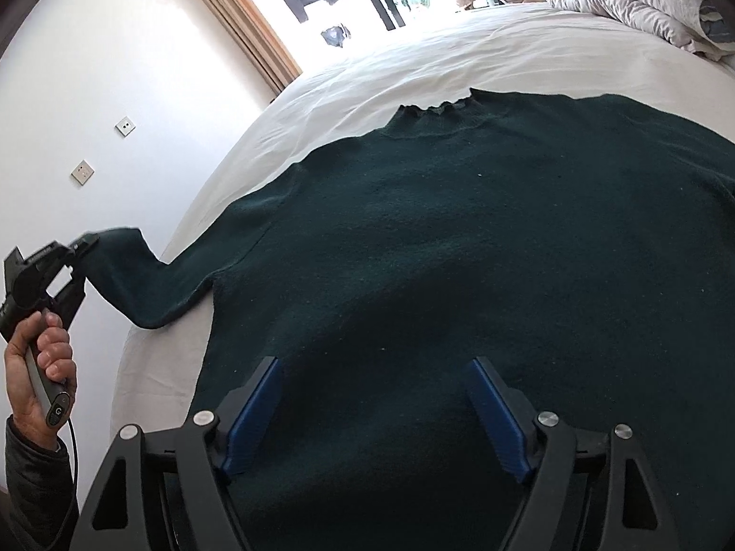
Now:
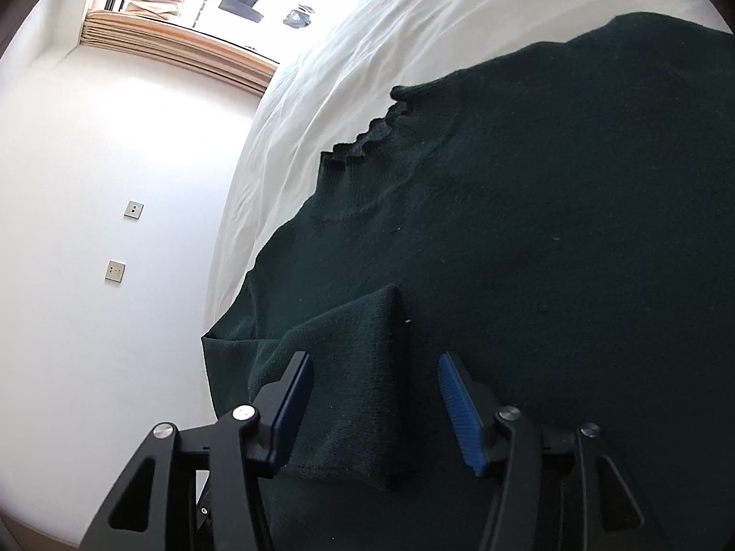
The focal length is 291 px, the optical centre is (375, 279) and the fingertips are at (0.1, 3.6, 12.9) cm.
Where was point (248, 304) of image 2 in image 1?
[284, 185]
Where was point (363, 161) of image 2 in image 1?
[439, 116]
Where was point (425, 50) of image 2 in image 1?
[488, 81]
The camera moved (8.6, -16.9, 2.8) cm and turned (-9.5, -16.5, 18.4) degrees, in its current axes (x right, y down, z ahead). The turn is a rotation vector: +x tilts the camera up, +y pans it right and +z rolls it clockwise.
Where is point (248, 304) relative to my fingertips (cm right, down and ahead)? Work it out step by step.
In image 1: (284, 185)
Lens distortion: small
With the camera's turn undone = (284, 185) rotated by (9.5, 16.5, -18.4) degrees = (334, 158)
Shift in y = 158 - 304 = -146 px
Pixels from centre = 158 - 279 = -121 px
Depth = (focal length * move down - pixels from centre * move ahead) / shift = (291 * (-16.9) - (-121) * 2.8) / (-146) = (-4917.9 - (-338.8)) / (-146) = -4579.1 / (-146) = 31.4 cm
Right of the camera ~ -14.7 cm
Down from the camera ~ 2.9 cm
From the fingertips = (right, down, depth) - fingertips = (-14.7, 2.9, 31.4) - (0.1, 3.6, 12.9) = (-14.8, -0.7, 18.5) cm
Between the fingers? no
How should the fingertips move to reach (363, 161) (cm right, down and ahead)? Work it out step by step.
In image 1: (439, 116)
Lens distortion: too large to triangulate
Depth by eye ~ 19.9 cm
Right of the camera ~ -0.8 cm
Down from the camera ~ -8.6 cm
From the fingertips = (right, down, depth) - fingertips = (-0.8, -8.6, 19.9) - (0.1, 3.6, 12.9) = (-0.9, -12.2, 7.0) cm
Between the fingers? no
